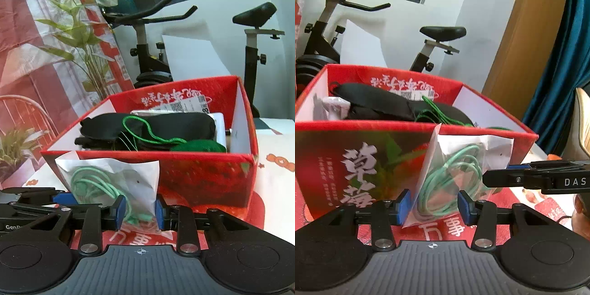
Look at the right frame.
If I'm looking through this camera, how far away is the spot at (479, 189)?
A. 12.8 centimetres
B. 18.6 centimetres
B. 18.6 centimetres
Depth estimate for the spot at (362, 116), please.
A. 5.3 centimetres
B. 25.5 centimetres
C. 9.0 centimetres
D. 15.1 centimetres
D. 15.1 centimetres
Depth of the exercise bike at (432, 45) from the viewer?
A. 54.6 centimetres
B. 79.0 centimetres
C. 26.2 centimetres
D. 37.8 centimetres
B. 79.0 centimetres
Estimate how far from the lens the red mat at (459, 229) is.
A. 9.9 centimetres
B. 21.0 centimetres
B. 21.0 centimetres
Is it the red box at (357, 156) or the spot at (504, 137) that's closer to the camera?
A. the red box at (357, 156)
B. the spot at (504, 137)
A. the red box at (357, 156)
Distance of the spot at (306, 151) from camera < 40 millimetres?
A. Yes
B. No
B. No
